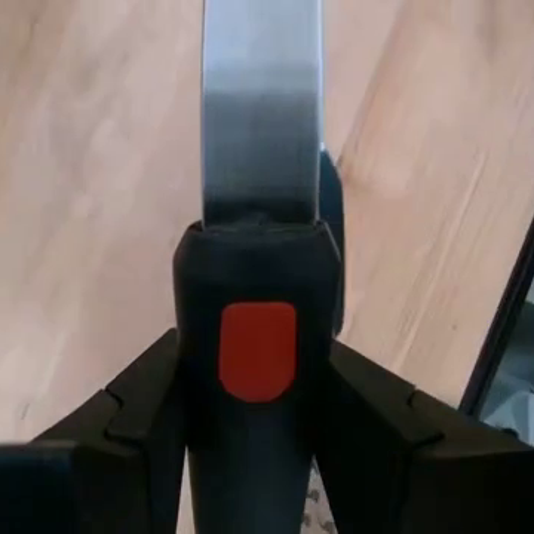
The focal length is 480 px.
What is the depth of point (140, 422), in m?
0.065
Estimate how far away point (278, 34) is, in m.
0.073
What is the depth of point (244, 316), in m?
0.073
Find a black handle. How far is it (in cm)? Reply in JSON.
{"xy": [255, 273], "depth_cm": 7.2}
